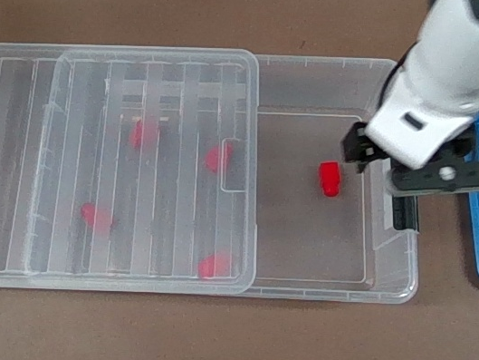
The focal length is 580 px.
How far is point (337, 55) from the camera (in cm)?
120.3
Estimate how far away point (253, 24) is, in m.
1.221
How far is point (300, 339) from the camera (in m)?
1.005
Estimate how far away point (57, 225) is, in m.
0.891
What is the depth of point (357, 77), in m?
1.176
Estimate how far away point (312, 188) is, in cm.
109.9
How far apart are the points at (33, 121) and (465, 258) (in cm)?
78.5
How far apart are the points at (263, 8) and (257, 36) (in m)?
0.069
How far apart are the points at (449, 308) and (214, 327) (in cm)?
41.1
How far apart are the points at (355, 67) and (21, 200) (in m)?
0.682
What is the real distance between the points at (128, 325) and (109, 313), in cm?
4.1
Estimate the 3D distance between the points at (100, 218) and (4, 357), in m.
0.338
